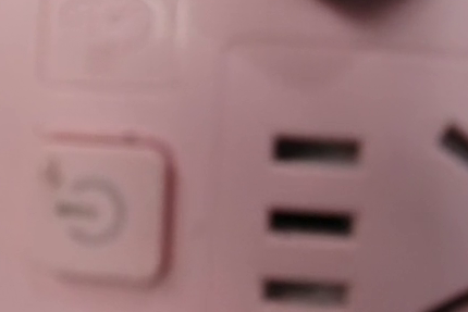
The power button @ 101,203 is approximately 1.1 cm in width.
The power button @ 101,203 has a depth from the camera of 4.6 cm.
